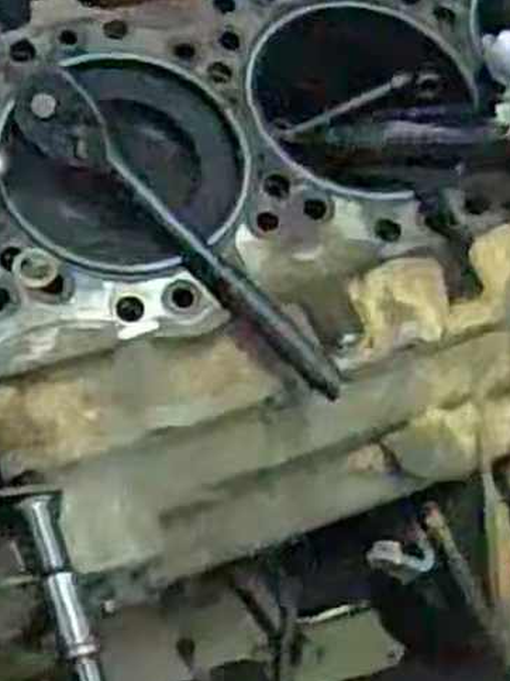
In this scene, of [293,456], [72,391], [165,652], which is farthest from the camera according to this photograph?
[165,652]

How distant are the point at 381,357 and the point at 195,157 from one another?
156mm

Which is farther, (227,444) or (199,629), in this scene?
(199,629)

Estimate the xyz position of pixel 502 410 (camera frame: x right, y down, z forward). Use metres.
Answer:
(0.153, 0.044, 0.713)

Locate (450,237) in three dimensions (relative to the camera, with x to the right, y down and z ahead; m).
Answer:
(0.109, -0.058, 0.639)

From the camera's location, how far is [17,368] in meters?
0.568

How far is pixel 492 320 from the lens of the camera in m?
0.645

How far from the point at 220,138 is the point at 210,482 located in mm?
199

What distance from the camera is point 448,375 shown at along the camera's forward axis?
2.185 ft

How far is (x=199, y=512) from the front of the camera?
636mm

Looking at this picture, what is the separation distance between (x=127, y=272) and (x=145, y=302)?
0.019 metres

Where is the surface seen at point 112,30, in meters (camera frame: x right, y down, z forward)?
(-0.086, -0.188, 0.660)

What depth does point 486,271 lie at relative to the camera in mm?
663

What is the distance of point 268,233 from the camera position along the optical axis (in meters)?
0.624

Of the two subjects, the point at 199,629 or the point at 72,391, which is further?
the point at 199,629

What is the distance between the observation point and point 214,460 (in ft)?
2.054

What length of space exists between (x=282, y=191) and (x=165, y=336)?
0.374 ft

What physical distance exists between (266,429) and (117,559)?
11.5cm

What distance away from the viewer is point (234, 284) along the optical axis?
0.588m

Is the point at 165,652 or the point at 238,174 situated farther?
the point at 165,652

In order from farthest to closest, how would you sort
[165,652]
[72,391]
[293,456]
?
[165,652] → [293,456] → [72,391]

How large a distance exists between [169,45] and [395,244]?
0.600 ft

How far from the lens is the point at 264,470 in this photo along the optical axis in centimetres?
65.2
